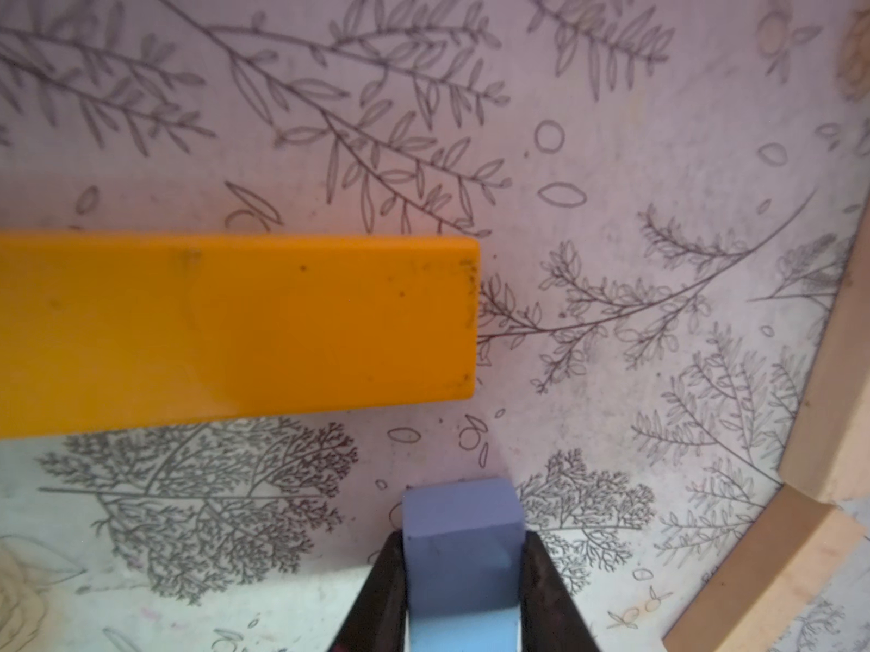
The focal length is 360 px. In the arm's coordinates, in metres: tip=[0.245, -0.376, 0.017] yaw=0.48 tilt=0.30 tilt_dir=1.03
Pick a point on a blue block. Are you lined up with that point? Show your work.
Blue block: pixel (461, 526)
Going straight down, the gripper lands at: (466, 544)
Offset right in the picture ~ -0.003 m
Offset up in the picture ~ 0.015 m
Picture right, in the arm's axes = (cos(yaw), sin(yaw)) = (cos(0.48), sin(0.48)) = (0.887, 0.462)
Picture up, in the arm's axes = (-sin(yaw), cos(yaw)) = (-0.462, 0.887)
Move = offset right * picture right + offset up * picture up = -0.003 * (0.887, 0.462) + 0.015 * (-0.462, 0.887) = (-0.010, 0.012) m
Goal = tip + move = (0.245, -0.376) + (-0.010, 0.012) = (0.235, -0.364) m
Length of the move = sqrt((-0.010)**2 + 0.012**2) = 0.016 m
Lined up (within 0.02 m)? 0.016 < 0.02, so yes
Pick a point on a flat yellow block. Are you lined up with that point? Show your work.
Flat yellow block: pixel (213, 328)
Going straight down, the gripper lands at: (466, 544)
Offset right in the picture ~ -0.044 m
Offset up in the picture ~ 0.061 m
Picture right, in the arm's axes = (cos(yaw), sin(yaw)) = (cos(0.48), sin(0.48)) = (0.887, 0.462)
Picture up, in the arm's axes = (-sin(yaw), cos(yaw)) = (-0.462, 0.887)
Move = offset right * picture right + offset up * picture up = -0.044 * (0.887, 0.462) + 0.061 * (-0.462, 0.887) = (-0.067, 0.034) m
Goal = tip + move = (0.245, -0.376) + (-0.067, 0.034) = (0.178, -0.342) m
Length of the move = sqrt((-0.067)**2 + 0.034**2) = 0.075 m
Lined up (within 0.02 m)? 0.075 >= 0.02, so no
